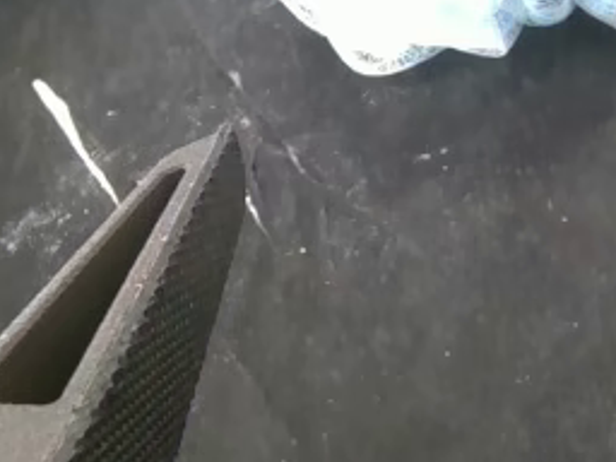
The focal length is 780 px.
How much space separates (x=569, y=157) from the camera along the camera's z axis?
20.5 centimetres

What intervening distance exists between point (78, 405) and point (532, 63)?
0.175 metres

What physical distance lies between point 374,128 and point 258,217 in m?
0.044

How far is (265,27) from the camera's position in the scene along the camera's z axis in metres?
0.274

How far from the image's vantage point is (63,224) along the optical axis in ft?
0.928

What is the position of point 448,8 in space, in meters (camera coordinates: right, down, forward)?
(0.037, -0.058, 0.199)

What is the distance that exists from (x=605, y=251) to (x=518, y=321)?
29 mm

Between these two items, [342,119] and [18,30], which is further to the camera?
[18,30]

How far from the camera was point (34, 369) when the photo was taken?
0.091 m

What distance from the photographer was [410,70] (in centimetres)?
24.0

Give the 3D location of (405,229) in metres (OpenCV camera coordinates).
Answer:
(0.028, 0.000, 0.220)

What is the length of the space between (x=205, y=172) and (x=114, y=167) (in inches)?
6.85

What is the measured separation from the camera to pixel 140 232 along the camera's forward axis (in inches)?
4.25

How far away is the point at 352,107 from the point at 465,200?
5.2 cm

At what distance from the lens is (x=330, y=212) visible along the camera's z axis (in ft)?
0.769

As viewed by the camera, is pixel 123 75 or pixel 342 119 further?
pixel 123 75

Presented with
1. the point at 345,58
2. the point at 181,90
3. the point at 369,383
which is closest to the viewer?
the point at 369,383

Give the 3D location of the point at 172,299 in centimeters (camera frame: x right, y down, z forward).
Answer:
(-1.6, 0.8, 10.2)

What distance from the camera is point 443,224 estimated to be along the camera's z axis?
0.215m

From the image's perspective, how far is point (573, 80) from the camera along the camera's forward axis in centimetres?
21.2

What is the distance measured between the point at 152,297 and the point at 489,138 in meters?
0.144

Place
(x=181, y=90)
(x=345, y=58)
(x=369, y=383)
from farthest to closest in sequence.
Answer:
(x=181, y=90) → (x=345, y=58) → (x=369, y=383)

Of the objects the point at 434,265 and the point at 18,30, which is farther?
the point at 18,30
